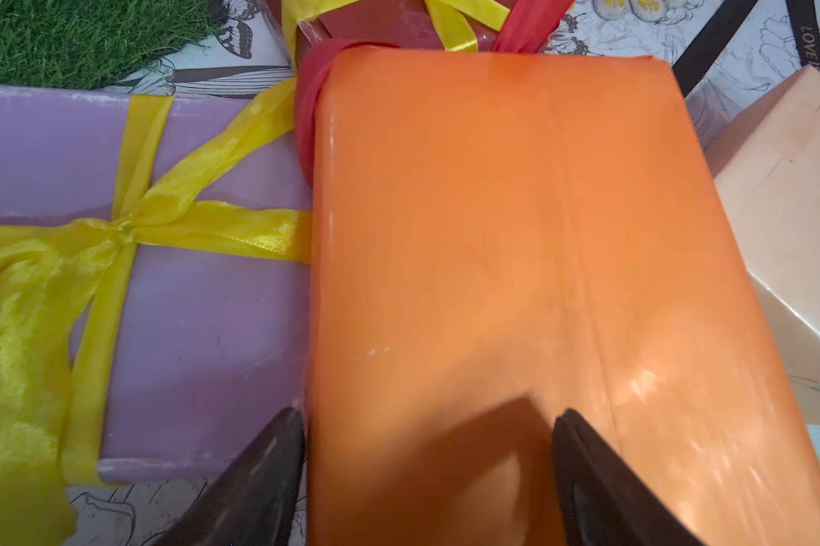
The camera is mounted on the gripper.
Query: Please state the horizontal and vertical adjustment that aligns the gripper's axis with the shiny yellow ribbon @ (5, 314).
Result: Left: 0.124m; up: 0.017m
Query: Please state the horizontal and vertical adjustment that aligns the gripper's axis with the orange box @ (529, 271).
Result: Right: 0.028m; up: 0.029m
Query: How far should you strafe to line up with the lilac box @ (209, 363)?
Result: Left: 0.071m
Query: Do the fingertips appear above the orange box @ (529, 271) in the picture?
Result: No
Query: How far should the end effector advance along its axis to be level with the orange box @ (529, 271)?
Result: 0.025m
